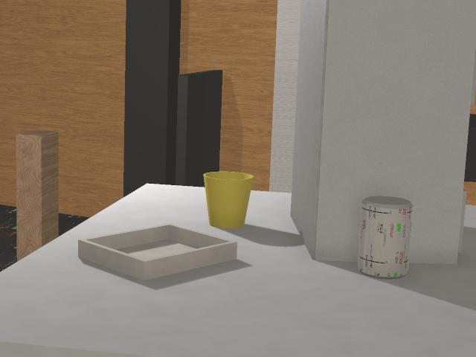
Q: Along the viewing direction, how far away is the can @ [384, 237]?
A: 1.15 meters
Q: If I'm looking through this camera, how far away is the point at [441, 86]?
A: 1.21 meters
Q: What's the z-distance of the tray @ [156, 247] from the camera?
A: 1.28 meters
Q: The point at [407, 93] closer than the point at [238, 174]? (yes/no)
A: yes
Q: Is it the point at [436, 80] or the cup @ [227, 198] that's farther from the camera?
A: the cup @ [227, 198]
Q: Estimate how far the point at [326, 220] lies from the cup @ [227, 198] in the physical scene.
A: 0.24 meters
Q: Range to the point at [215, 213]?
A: 1.44 meters
